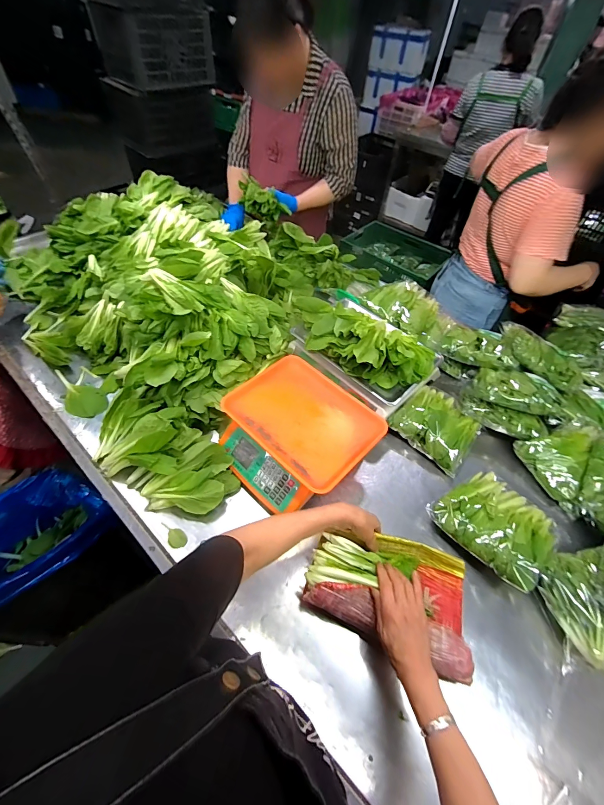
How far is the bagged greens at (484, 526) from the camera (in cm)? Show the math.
Edge pixels: (432, 503), (536, 586)
Physical span ≈ 26.2 cm
Apparent span = √((536 − 432)² + (586 − 503)²) = 133 px
Focal length ≈ 330 px
Depth = focal length × physical span / apparent span = 330 × 26.2 / 133 = 65.0 cm
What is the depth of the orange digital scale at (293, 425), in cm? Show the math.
Edge pixels: (338, 385), (240, 482)
Physical span ≈ 30.3 cm
Apparent span = √((338 − 240)² + (482 − 385)²) = 138 px
Depth = focal length × physical span / apparent span = 330 × 30.3 / 138 = 72.5 cm
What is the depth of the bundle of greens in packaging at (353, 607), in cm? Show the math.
Edge pixels: (305, 573), (472, 656)
Physical span ≈ 32.2 cm
Apparent span = √((472 − 305)² + (656 − 573)²) = 186 px
Depth = focal length × physical span / apparent span = 330 × 32.2 / 186 = 57.1 cm
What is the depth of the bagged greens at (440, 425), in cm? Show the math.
Edge pixels: (404, 402), (468, 452)
Physical span ≈ 19.8 cm
Apparent span = √((468 − 404)² + (452 − 402)²) = 81 px
Depth = focal length × physical span / apparent span = 330 × 19.8 / 81 = 80.7 cm
